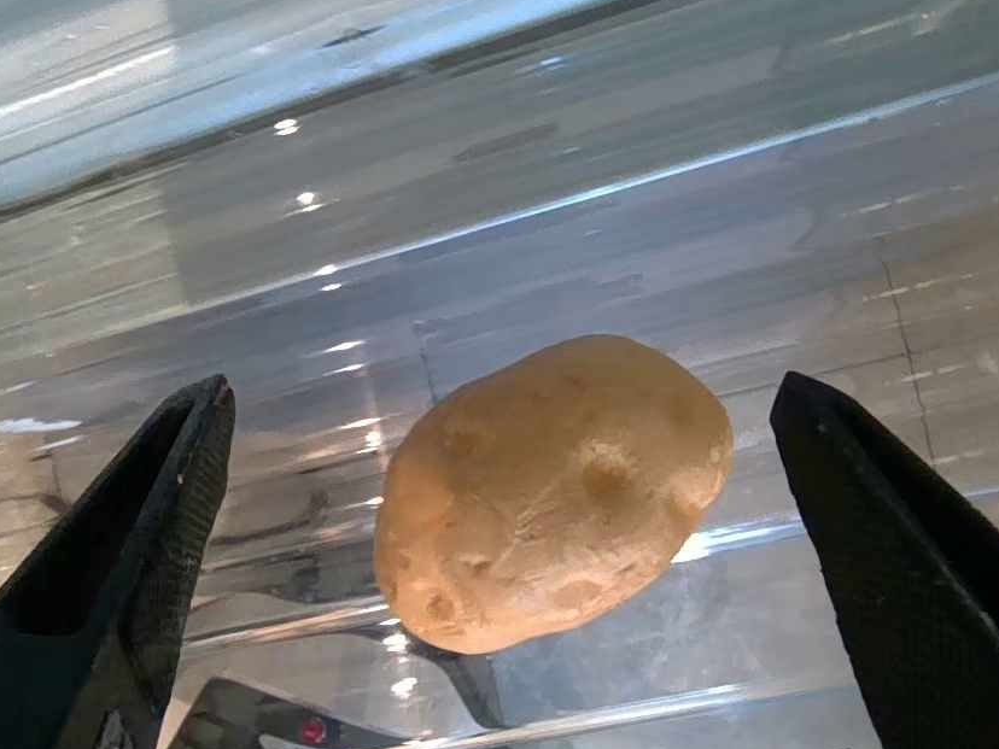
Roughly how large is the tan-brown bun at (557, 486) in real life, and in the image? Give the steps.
True size ≈ 8.0 cm
Edges: (376, 577), (721, 405)
Size in the image = √((721 − 376)² + (577 − 405)²) = 385 px
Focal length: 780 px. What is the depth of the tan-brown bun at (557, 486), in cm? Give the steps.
Distance from the camera = focal length × true size ÷ size in the image = 780 × 8.0 ÷ 385 = 16.2 cm
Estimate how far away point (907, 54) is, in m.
0.196
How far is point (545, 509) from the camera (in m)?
0.151
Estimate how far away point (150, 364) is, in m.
0.251
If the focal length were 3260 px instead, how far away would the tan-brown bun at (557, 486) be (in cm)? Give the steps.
Distance from the camera = focal length × true size ÷ size in the image = 3260 × 8.0 ÷ 385 = 67.7 cm
